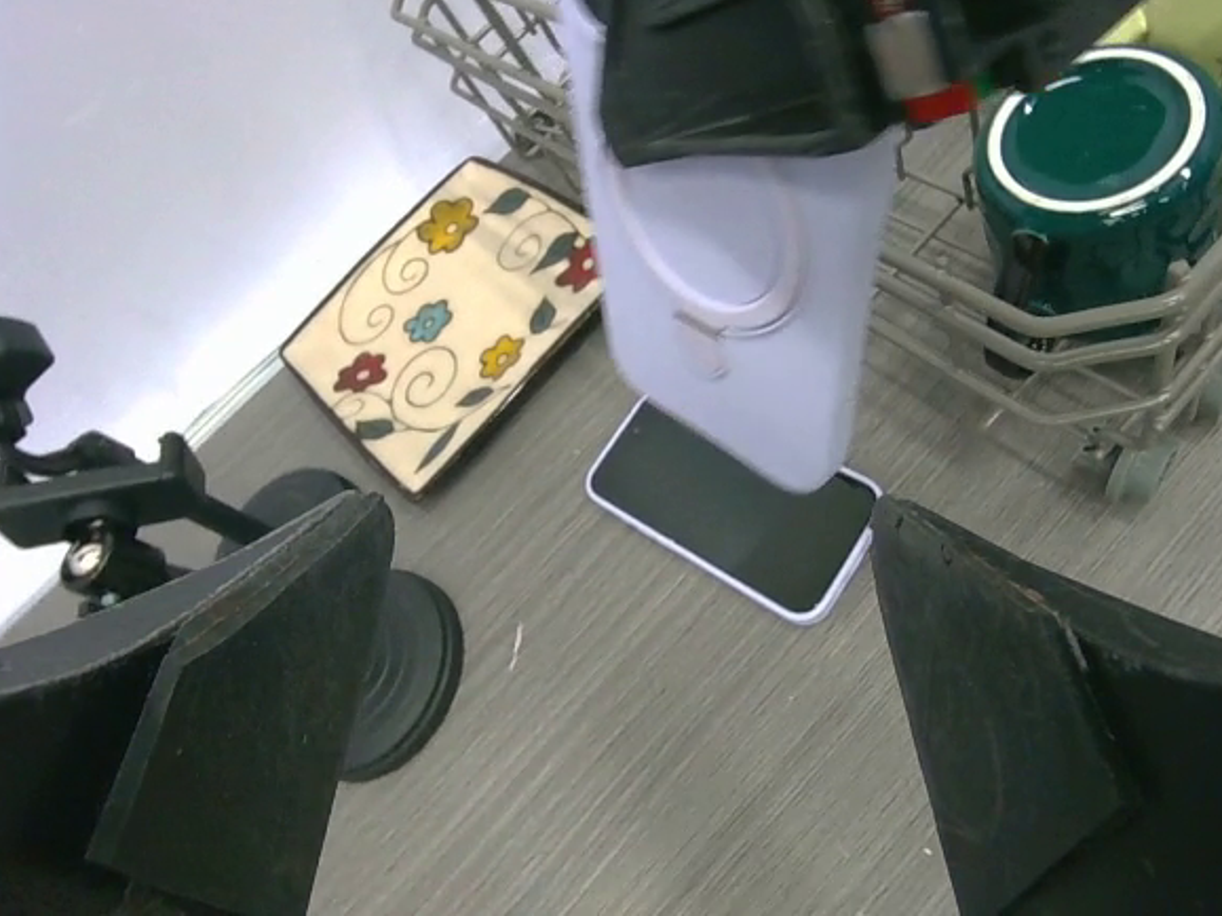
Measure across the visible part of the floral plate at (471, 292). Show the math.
Physical size ≈ 20.8 cm
Opposite edges: (344, 428), (561, 200)
Size in the image = √((561 − 344)² + (428 − 200)²) = 315 px
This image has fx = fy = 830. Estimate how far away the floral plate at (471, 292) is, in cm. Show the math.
Distance from the camera = focal length × physical size / size in the image = 830 × 20.8 / 315 = 54.8 cm
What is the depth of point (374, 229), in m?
0.662
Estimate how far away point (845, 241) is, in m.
0.150
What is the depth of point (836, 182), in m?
0.143
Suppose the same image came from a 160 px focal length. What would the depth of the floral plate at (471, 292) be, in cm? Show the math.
Distance from the camera = focal length × physical size / size in the image = 160 × 20.8 / 315 = 10.6 cm
